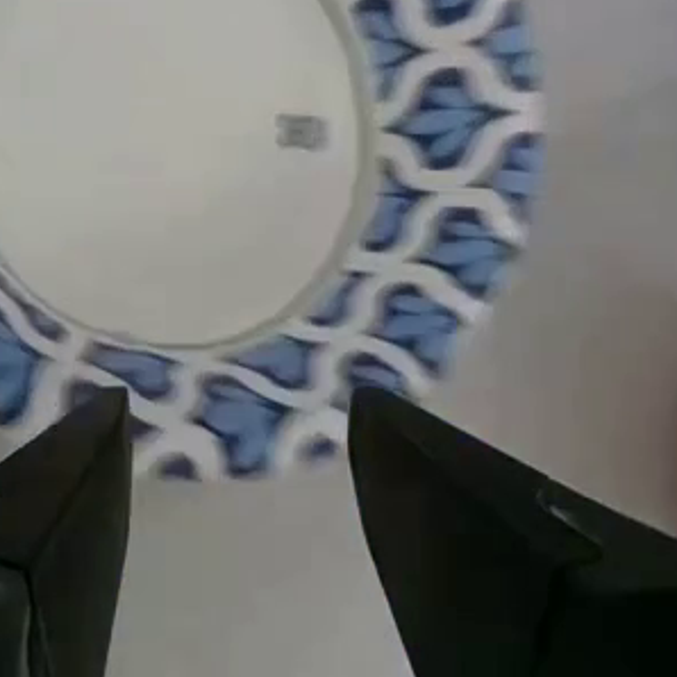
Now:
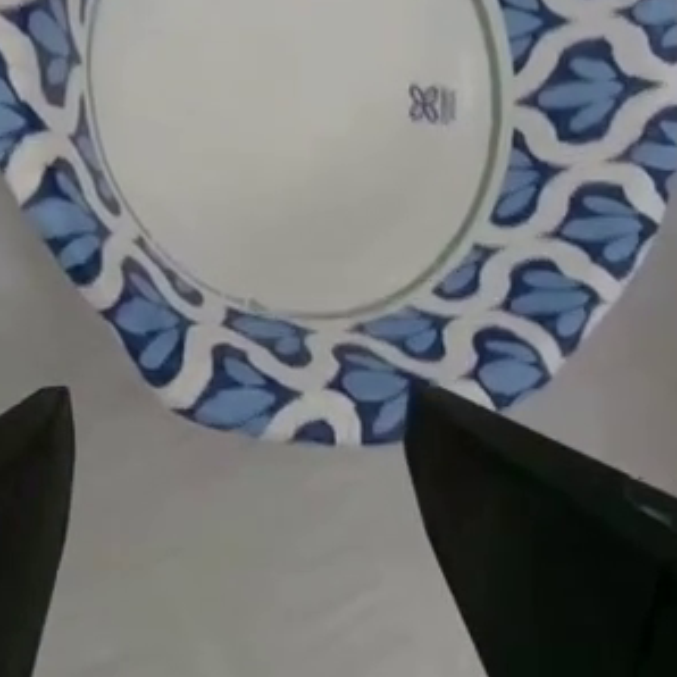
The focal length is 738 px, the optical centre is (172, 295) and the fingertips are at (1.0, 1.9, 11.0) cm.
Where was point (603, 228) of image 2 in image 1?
[465, 251]
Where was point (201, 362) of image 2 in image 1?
[50, 399]
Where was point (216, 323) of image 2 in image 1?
[73, 358]
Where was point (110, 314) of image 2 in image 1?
out of view
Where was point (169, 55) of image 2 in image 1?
[26, 86]
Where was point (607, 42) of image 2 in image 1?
[462, 71]
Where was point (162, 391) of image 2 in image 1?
[10, 432]
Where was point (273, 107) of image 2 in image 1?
[138, 139]
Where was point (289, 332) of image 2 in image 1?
[154, 364]
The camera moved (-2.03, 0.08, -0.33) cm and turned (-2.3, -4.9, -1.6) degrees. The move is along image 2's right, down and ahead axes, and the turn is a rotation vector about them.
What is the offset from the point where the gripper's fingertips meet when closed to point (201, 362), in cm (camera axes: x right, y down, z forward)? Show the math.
Same point in image 1: (50, 399)
Lens distortion: small
Without the rotation = (50, 399) rotated by (2.3, 4.9, 1.6) degrees = (112, 365)
Shift in x = 112 − 201 = -89 px
Pixels from centre = 112 − 172 = -60 px
Depth = (focal length × move right − pixels from centre × move ahead) ÷ shift = (738 × (-2.03) − (-60) × (-0.33)) ÷ (-89) = (-1498.14 − 19.8) ÷ (-89) = -1517.94 ÷ (-89) = 17.1 cm
Right of the camera = (x − centre x) × depth ÷ focal length = (201 − 172) × 17.1 ÷ 738 = 0.7 cm
Down from the camera = (y − centre y) × depth ÷ focal length = (362 − 295) × 17.1 ÷ 738 = 1.6 cm
Offset = (right, down, depth) − fingertips = (0.7, 1.6, 17.1) − (1.0, 1.9, 11.0) = (-0.3, -0.3, 6.1) cm
Between the fingers? no
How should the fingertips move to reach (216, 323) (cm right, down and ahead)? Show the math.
Same point in image 1: (73, 358)
Lens distortion: small
Without the rotation = (73, 358) rotated by (2.3, 4.9, 1.6) degrees = (136, 326)
Shift in x = 136 − 216 = -80 px
Pixels from centre = 136 − 172 = -36 px
Depth = (focal length × move right − pixels from centre × move ahead) ÷ shift = (738 × (-2.03) − (-36) × (-0.33)) ÷ (-80) = (-1498.14 − 11.88) ÷ (-80) = -1510.02 ÷ (-80) = 18.9 cm
Right of the camera = (x − centre x) × depth ÷ focal length = (216 − 172) × 18.9 ÷ 738 = 1.1 cm
Down from the camera = (y − centre y) × depth ÷ focal length = (323 − 295) × 18.9 ÷ 738 = 0.7 cm
Offset = (right, down, depth) − fingertips = (1.1, 0.7, 18.9) − (1.0, 1.9, 11.0) = (0.1, -1.2, 7.9) cm
Between the fingers? no
